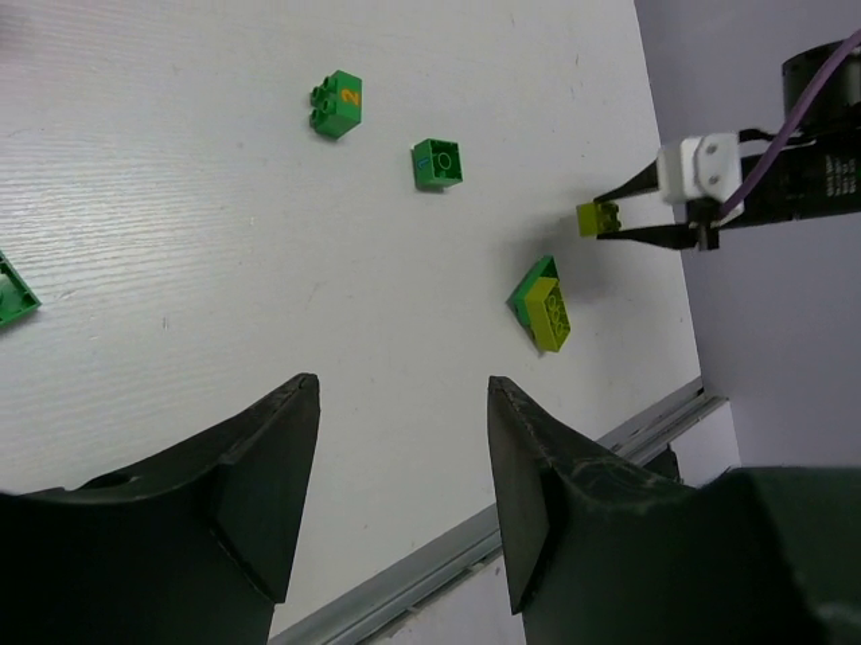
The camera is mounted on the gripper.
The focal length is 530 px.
As seen in the frame, should the dark green lego at column 337, row 100 be carried up or down to reach the yellow-green lego at column 545, row 305?
=> down
Going by the image alone, is the yellow-green lego at column 545, row 305 on the right or the left of the dark green lego at column 337, row 100?
=> right
Advancing 0.2 meters: do the gripper fingertips stop short of the dark green lego at column 337, row 100?
=> yes
